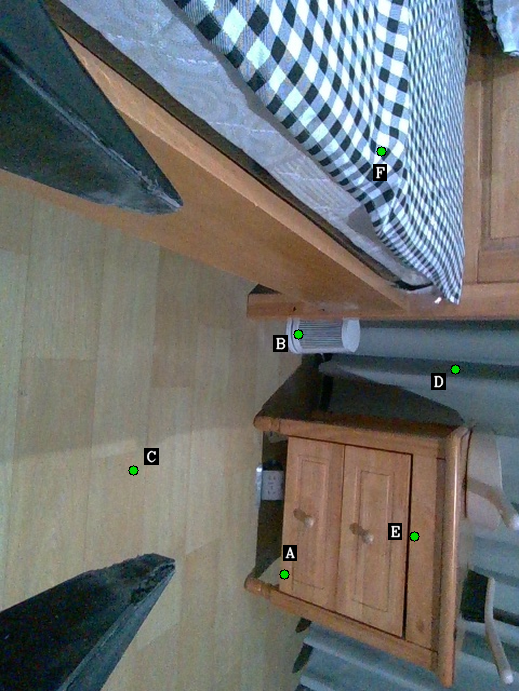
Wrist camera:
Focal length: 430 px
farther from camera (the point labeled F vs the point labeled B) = the point labeled B
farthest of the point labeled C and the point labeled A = the point labeled A
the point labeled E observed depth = 35.7 inches
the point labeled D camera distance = 48.5 inches
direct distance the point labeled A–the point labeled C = 20.0 inches
